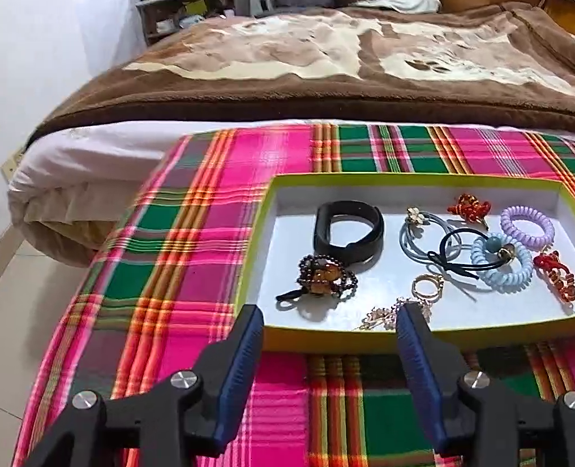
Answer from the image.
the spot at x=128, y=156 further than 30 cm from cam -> yes
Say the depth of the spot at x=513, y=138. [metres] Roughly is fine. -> approximately 0.37 m
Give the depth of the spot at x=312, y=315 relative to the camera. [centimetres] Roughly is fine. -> approximately 23 cm
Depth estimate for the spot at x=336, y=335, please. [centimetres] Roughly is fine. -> approximately 18 cm
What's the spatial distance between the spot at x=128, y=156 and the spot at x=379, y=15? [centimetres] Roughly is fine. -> approximately 150 cm
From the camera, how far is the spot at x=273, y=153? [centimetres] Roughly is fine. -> approximately 38 cm
